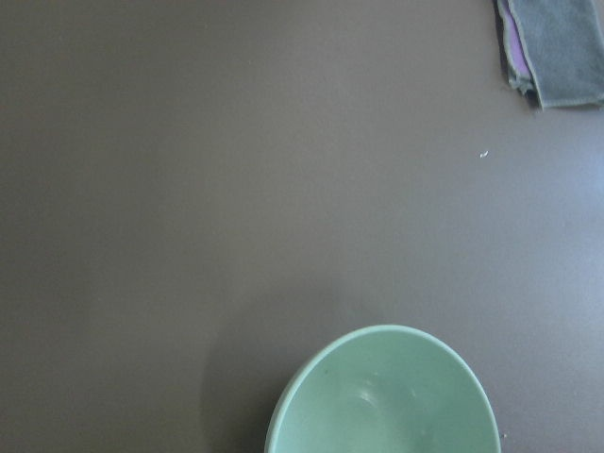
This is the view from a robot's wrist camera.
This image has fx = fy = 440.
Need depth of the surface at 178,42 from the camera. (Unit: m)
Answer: 0.315
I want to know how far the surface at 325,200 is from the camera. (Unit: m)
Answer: 0.327
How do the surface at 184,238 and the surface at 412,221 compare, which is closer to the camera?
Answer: surface at 184,238
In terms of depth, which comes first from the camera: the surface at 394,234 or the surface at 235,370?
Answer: surface at 235,370
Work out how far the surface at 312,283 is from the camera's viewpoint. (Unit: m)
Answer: 0.309
